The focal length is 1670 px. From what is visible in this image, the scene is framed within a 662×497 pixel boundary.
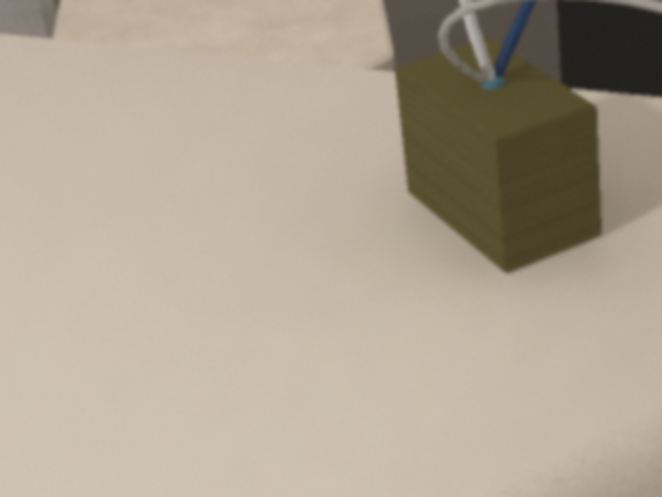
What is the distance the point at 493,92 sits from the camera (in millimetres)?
984

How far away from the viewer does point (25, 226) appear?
1099mm

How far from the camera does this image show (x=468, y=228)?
1.009 m

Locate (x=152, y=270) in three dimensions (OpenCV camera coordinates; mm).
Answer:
(-109, 13, 1036)

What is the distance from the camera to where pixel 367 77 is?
1224 millimetres

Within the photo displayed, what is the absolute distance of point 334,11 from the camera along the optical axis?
221.0 cm

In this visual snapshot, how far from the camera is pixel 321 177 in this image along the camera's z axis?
1109mm

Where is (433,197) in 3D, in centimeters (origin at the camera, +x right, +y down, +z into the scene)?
(6.4, -3.2, 104.1)

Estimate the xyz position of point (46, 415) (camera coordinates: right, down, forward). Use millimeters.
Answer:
(-154, 90, 925)

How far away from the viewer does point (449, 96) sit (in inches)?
38.82

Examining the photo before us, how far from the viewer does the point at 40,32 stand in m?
2.377

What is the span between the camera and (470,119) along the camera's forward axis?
959 millimetres
